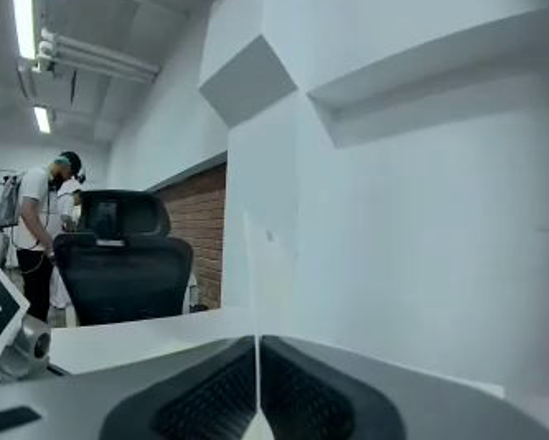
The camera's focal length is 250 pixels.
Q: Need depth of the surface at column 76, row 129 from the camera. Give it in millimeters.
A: About 3675 mm.
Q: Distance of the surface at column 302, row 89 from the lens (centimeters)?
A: It's roughly 72 cm from the lens.
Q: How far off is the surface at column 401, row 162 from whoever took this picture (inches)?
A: Around 26 in.
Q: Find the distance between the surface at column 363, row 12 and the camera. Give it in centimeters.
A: About 57 cm from the camera.
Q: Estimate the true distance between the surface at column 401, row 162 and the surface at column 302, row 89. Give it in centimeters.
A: I get 37 cm.
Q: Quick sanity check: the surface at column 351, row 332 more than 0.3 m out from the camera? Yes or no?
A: Yes.
